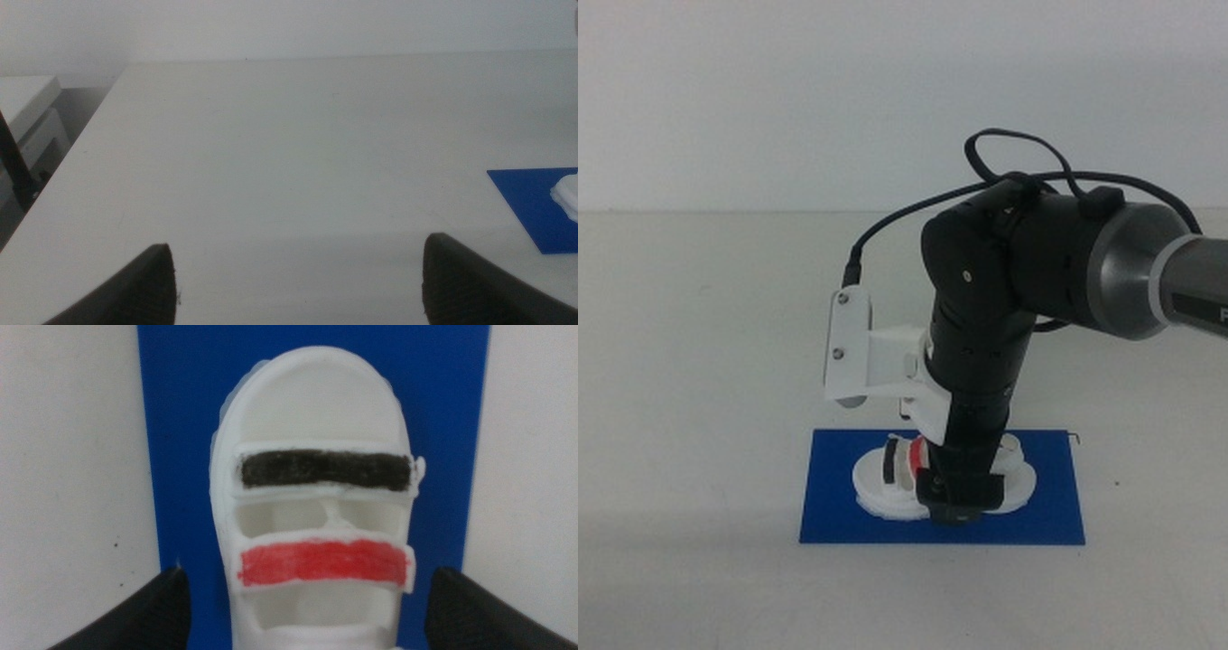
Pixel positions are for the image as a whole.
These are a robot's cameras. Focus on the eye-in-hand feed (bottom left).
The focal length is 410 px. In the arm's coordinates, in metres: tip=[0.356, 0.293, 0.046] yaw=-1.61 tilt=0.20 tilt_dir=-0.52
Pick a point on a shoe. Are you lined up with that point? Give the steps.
Shoe: at (315, 521)
Spot straight below the gripper: (311, 595)
Offset right in the image: about -0.001 m
Offset up in the image: about 0.024 m
Image right, in the arm's axes = (cos(yaw), sin(yaw)) = (cos(-1.61), sin(-1.61)) = (-0.039, -0.999)
Image up, in the arm's axes = (-sin(yaw), cos(yaw)) = (0.999, -0.039)
Move = offset right * image right + offset up * image up = -0.001 * (-0.039, -0.999) + 0.024 * (0.999, -0.039) = (0.024, 0.000) m
Target = tip + move = (0.356, 0.293) + (0.024, 0.000) = (0.380, 0.293) m
Length of the move = sqrt(0.024^2 + 0.000^2) = 0.024 m
Lined up (within 0.02 m)? 0.024 >= 0.02, so no
